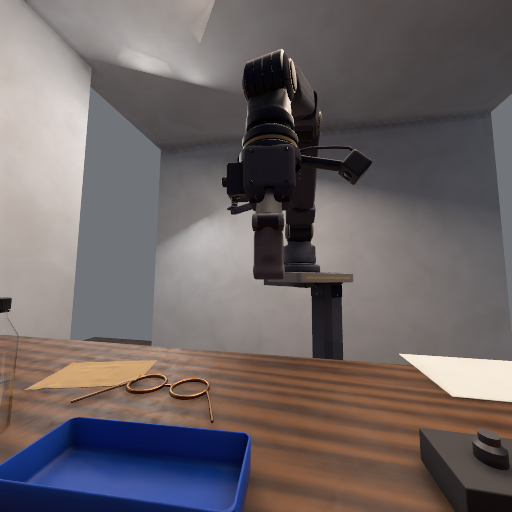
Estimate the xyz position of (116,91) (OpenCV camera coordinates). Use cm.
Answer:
(-130.8, -154.3, 214.3)

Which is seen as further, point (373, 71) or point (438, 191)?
point (438, 191)

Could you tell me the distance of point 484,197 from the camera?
2.314 m

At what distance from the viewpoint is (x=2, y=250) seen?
4.345ft

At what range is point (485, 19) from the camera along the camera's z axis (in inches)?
60.08

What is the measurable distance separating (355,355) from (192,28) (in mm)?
3143

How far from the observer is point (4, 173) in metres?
1.337

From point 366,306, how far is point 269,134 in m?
2.582

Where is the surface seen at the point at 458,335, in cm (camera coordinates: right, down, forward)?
(199.3, 78.3, 224.9)

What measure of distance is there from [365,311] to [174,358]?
89.87 inches

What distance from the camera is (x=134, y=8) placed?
1.478m

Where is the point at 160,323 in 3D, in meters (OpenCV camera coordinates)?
(-1.210, 0.855, 2.895)

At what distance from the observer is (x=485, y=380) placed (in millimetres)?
522

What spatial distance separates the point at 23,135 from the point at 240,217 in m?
1.894

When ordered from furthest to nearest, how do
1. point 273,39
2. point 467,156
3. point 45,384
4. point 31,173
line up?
point 467,156 → point 273,39 → point 31,173 → point 45,384

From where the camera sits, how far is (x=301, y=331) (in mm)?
2546

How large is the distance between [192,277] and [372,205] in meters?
2.266

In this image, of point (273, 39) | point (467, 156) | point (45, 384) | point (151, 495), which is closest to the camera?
point (151, 495)

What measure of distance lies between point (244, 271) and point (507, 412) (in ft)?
7.902

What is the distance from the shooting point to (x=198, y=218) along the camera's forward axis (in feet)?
9.593

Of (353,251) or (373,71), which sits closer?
(373,71)

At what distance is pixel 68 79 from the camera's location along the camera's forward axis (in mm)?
1713

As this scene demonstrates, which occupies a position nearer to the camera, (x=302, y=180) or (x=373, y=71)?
(x=302, y=180)
